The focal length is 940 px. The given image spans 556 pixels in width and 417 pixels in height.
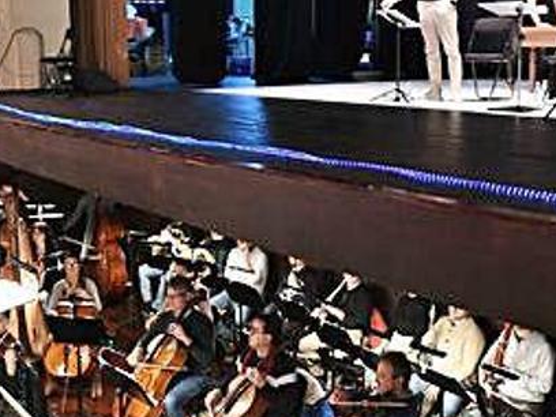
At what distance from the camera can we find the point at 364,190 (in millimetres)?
2931

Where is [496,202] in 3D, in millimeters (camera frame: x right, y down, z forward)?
(600, -17, 2584)

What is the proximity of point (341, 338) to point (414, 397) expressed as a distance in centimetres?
49

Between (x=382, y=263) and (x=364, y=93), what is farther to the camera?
(x=364, y=93)

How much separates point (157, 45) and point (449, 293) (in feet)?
35.5

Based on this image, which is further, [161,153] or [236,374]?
[236,374]

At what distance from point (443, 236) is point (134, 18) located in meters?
10.4

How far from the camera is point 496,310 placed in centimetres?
253

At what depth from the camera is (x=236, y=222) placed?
3562mm

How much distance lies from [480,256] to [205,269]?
4773 mm

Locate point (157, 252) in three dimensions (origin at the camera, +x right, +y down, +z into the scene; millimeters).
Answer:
(-1044, 382, 8209)

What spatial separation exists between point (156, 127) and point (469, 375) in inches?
87.5

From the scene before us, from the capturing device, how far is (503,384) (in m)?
5.05

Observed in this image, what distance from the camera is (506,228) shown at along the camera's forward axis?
2468 millimetres

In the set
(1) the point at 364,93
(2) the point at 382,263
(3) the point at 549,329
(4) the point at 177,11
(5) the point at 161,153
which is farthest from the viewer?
(4) the point at 177,11

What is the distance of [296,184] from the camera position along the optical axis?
10.5ft

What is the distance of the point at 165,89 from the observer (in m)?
9.27

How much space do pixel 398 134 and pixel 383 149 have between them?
697 millimetres

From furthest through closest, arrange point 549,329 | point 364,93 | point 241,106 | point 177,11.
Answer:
point 177,11 > point 364,93 > point 241,106 > point 549,329

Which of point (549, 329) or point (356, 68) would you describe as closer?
point (549, 329)

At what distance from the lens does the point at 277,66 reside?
12144 mm

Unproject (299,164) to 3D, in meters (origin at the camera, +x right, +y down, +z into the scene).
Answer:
(0.08, -0.16, 3.45)

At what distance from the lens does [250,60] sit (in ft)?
45.8
